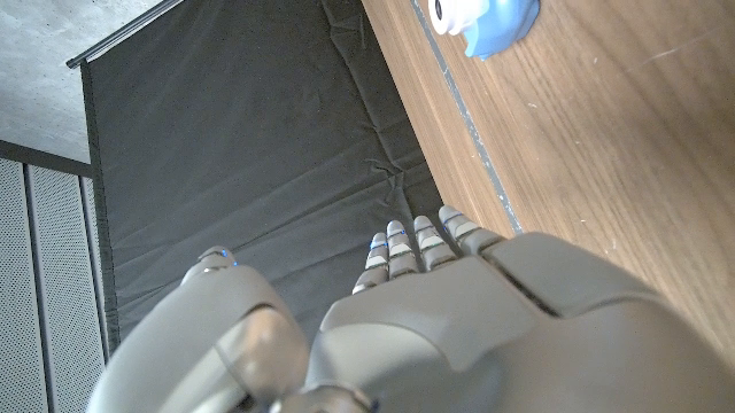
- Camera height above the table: 5.0 inches.
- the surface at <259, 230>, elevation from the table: 16.1 inches.
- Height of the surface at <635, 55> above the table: 0.0 inches.
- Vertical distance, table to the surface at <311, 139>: 8.9 inches.
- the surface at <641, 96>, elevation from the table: 0.0 inches.
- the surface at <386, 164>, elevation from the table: 3.3 inches.
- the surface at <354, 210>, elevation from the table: 7.2 inches.
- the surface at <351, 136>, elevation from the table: 5.3 inches.
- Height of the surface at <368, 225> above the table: 6.5 inches.
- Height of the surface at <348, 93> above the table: 4.2 inches.
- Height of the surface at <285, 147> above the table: 11.5 inches.
